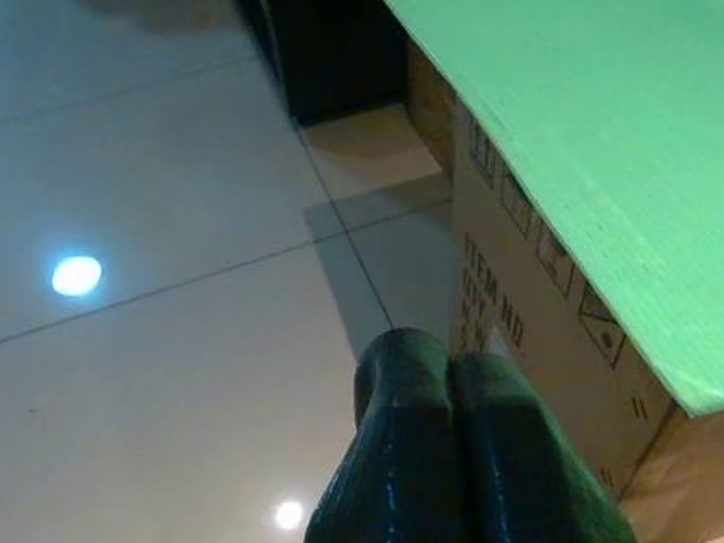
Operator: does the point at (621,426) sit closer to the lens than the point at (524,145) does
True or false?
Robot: False
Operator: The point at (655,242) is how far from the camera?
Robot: Approx. 23.3cm
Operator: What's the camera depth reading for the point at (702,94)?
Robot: Approx. 29.0cm
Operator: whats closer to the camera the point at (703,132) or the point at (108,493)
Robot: The point at (703,132)
